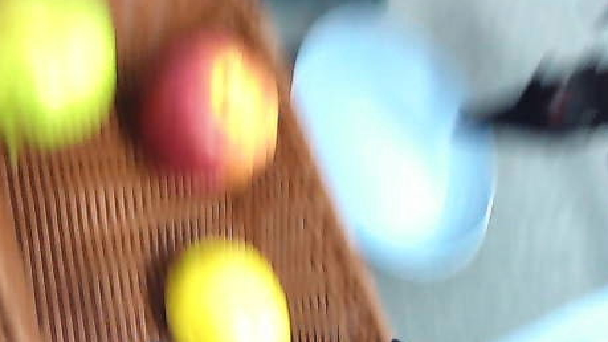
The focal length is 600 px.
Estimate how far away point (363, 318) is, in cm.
33.8
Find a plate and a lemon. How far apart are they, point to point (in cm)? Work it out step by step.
Plate: at (398, 161), depth ≈ 48.4 cm
Lemon: at (228, 324), depth ≈ 28.4 cm
Gap in the image plane ≈ 15.9 cm
Depth gap = 48.4 - 28.4 = 20.0 cm
Straight-line distance = sqrt(gap in the image plane^2 + depth gap^2) = sqrt(15.9^2 + 20.0^2) = 25.6 cm
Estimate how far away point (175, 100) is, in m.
0.29
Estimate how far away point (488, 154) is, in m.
0.56
